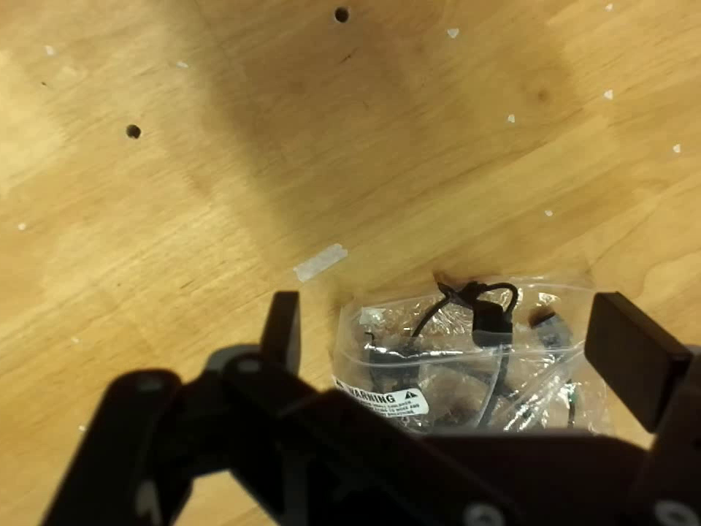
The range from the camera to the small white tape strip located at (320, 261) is 39 cm.
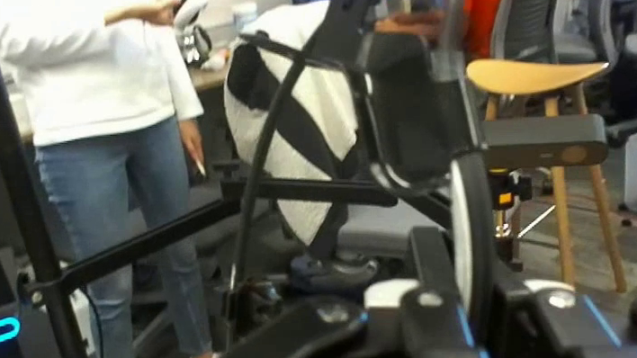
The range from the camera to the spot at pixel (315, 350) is 11 cm.
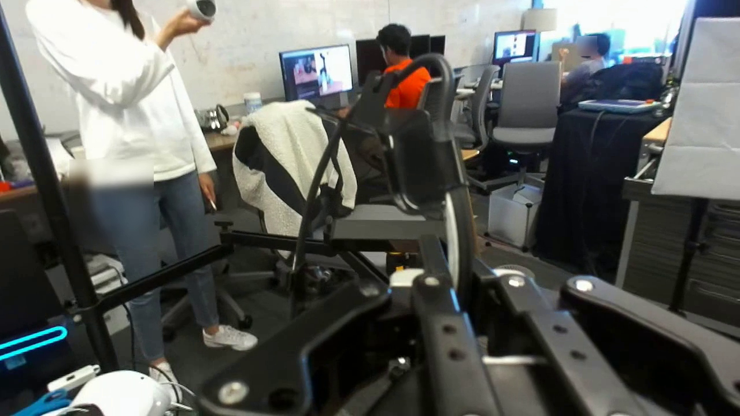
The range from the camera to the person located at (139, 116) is 122 cm.
